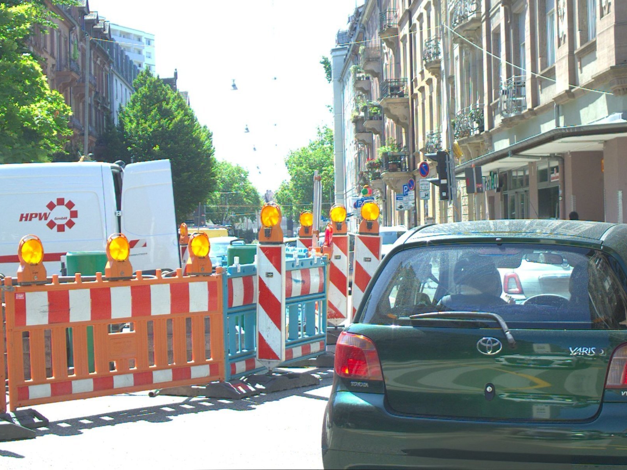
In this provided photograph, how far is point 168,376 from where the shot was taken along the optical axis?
11.2m

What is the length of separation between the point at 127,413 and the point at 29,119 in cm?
2112

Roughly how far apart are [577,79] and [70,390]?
2047 centimetres

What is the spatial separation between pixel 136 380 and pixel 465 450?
5.73 meters

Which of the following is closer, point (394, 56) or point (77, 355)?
point (77, 355)

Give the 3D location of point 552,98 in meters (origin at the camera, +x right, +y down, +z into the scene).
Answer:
(5.81, -3.29, 32.67)

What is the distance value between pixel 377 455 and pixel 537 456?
0.67 m

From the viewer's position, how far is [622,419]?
18.1ft

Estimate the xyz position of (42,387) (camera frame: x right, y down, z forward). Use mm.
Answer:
(-2077, 1162, 10272)

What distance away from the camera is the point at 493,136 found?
135ft

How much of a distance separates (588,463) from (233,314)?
6494 millimetres

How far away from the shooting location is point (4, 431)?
9407 millimetres

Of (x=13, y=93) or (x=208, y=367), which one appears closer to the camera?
(x=208, y=367)

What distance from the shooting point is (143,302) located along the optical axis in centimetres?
1100

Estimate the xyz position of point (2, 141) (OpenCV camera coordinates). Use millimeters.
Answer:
(-6873, -2065, 29662)

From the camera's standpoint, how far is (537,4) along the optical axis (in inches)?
1316

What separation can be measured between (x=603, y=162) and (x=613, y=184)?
1.67 feet

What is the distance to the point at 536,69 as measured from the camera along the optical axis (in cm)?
3598

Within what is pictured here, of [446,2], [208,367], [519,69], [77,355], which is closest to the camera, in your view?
[208,367]

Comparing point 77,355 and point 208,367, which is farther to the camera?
point 77,355

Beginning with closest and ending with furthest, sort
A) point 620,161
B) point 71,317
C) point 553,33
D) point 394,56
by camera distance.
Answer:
point 71,317
point 620,161
point 553,33
point 394,56

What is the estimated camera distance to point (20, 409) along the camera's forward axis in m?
10.1

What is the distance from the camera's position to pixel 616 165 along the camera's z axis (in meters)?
25.6
